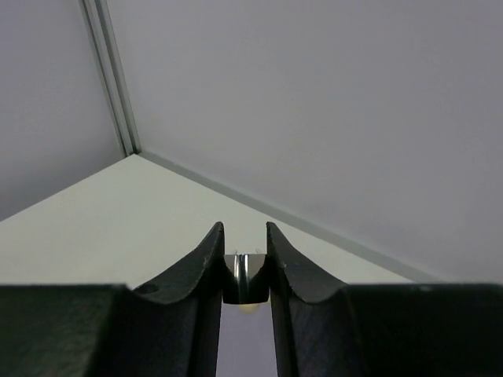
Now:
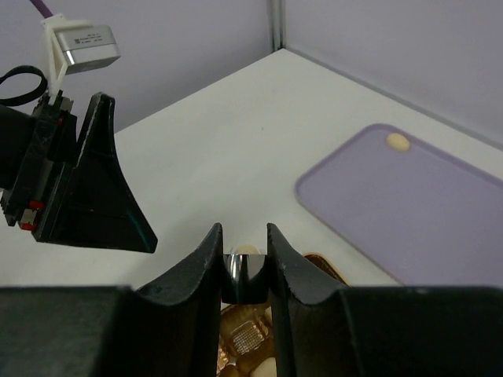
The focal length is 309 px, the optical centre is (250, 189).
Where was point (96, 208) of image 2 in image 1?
moved
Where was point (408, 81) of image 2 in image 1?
[284, 191]
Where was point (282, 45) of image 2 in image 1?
[136, 149]
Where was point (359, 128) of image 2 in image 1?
hidden
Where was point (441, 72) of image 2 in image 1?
[318, 182]
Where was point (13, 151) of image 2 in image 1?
moved
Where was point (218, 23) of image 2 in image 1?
[28, 130]
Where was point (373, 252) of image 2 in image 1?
out of view
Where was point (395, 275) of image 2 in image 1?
out of view
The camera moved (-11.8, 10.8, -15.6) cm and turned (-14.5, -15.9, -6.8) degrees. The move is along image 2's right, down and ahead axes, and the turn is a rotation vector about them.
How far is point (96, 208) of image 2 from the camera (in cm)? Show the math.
Same point in image 1: it moved, so can't triangulate
Estimated depth: about 21.4 cm
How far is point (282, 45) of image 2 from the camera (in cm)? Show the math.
Same point in image 1: (136, 149)
Lens distortion: small
Corrected for the turn = (136, 149) rotated by (14.5, 15.9, 6.8) degrees = (232, 61)
Parallax in x = 232 - 282 = -50 px
Pixels from centre = 232 - 250 = -18 px
Depth = (focal length * move right - pixels from centre * move ahead) / parallax = (309 * (-11.8) - (-18) * (-15.6)) / (-50) = (-3646.2 - 280.8) / (-50) = -3927 / (-50) = 78.5 cm
